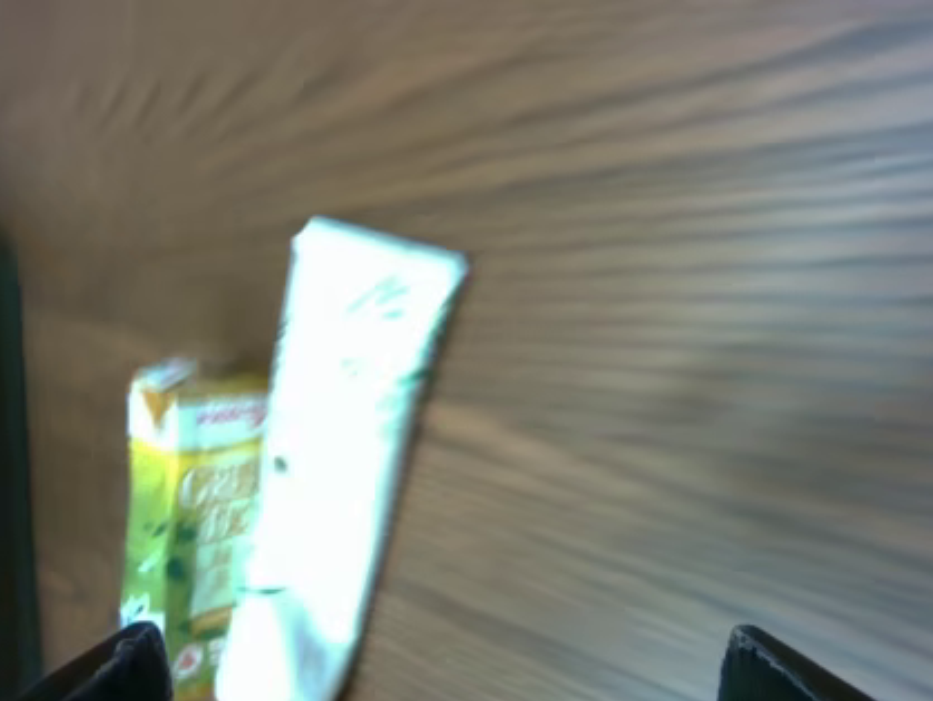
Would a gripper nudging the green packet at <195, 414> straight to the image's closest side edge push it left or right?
Left.

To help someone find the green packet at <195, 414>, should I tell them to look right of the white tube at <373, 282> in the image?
No.

